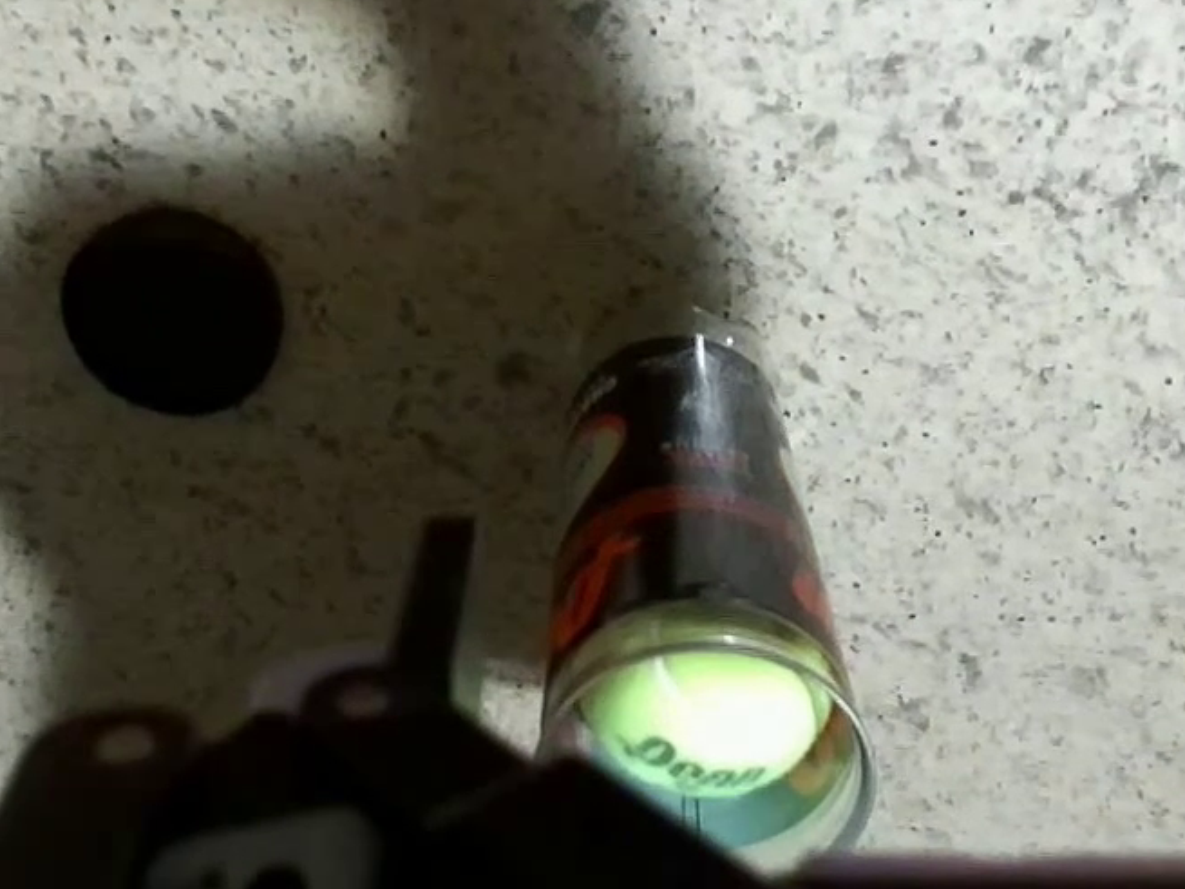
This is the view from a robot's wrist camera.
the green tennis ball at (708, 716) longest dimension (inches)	2.2
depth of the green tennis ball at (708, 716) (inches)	12.0
